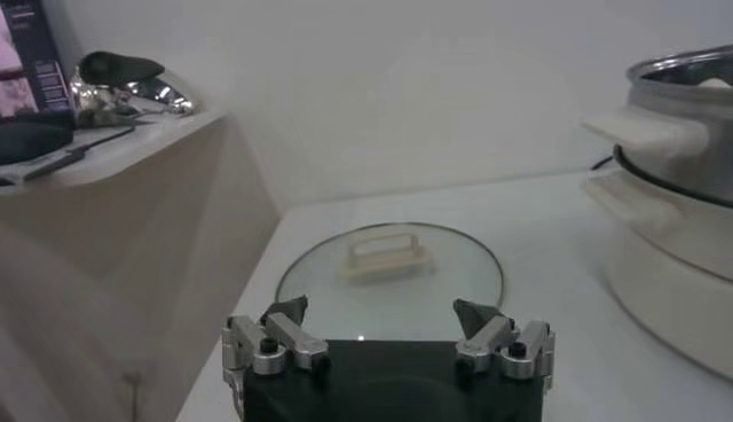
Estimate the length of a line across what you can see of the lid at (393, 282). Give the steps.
Actual size ≈ 28.1 cm
Endpoints: (281, 282), (503, 282)
Apparent size = 503 - 281 = 222 px
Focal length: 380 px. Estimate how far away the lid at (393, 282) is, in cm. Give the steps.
Distance from the camera = focal length × actual size / apparent size = 380 × 28.1 / 222 = 48.1 cm
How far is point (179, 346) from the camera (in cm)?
90.9
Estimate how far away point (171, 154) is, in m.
0.71
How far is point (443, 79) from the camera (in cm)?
63.3
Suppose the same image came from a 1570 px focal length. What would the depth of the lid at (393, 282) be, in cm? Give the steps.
Distance from the camera = focal length × actual size / apparent size = 1570 × 28.1 / 222 = 198.7 cm
